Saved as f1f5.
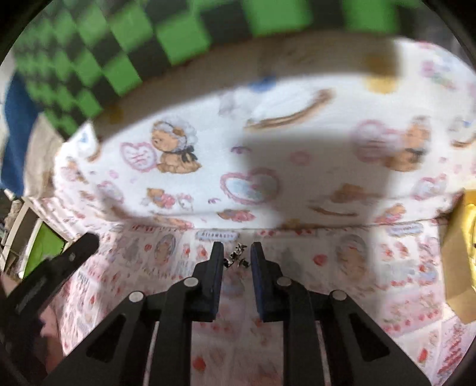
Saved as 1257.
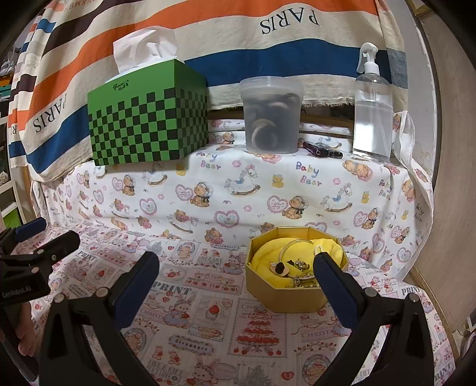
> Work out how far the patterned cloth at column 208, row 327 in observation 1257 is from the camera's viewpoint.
14.7 cm.
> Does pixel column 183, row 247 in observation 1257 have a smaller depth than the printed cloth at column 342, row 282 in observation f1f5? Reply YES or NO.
NO.
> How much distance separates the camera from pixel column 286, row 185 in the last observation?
22.4 cm.
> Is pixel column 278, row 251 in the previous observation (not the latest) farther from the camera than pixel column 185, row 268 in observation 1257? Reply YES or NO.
NO.
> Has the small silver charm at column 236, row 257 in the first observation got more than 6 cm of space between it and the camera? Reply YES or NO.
YES.
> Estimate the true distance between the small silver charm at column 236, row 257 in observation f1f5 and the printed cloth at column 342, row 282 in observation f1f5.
8.5 cm.
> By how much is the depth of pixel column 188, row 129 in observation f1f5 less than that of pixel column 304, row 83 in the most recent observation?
15.0 cm.
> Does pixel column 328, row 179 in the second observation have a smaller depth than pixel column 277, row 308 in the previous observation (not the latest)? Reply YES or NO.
NO.
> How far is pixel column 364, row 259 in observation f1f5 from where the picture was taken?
10.6 cm.
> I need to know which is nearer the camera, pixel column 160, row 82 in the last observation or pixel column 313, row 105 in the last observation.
Pixel column 160, row 82 in the last observation.
